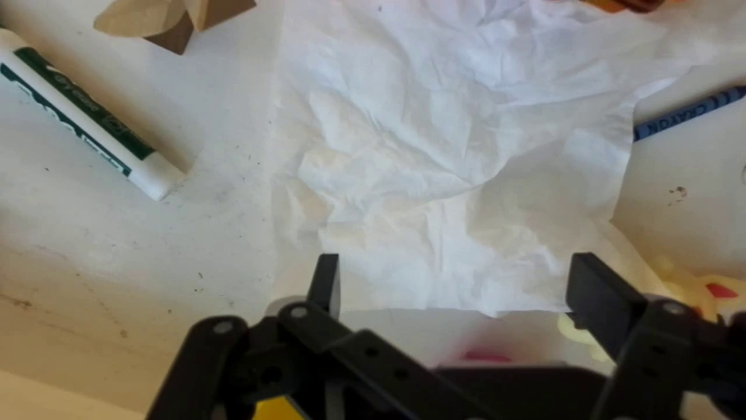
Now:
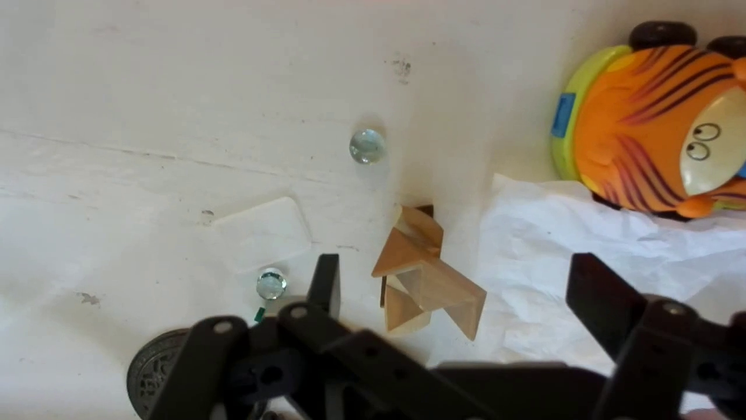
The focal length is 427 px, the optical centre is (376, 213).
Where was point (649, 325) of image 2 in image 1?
on the gripper
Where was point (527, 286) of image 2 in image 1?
[339, 86]
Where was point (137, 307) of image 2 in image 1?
out of view
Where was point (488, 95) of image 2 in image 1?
out of view
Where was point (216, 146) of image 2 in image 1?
out of view
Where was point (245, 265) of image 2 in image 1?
out of view
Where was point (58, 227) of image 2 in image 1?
out of view
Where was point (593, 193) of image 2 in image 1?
out of view
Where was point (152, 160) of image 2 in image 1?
out of view
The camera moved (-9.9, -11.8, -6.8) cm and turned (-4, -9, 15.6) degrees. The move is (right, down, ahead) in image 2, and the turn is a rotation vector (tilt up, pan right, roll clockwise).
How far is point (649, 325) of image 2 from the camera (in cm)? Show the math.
Same point in image 1: it moves with the camera, so can't triangulate
Depth ≈ 10.5 cm
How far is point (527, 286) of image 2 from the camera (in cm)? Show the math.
Same point in image 1: (339, 86)
Lens distortion: small
Without the rotation = (339, 86) rotated by (4, 9, -15.6) degrees = (368, 60)
Disparity in y = 60 - 286 = -226 px
Pixels from centre = 60 - 213 = -153 px
Depth = (focal length × move down - pixels from centre × move ahead) / disparity = (427 × (-11.8) - (-153) × (-6.8)) / (-226) = (-5038.6 - 1040.4) / (-226) = -6079 / (-226) = 26.9 cm
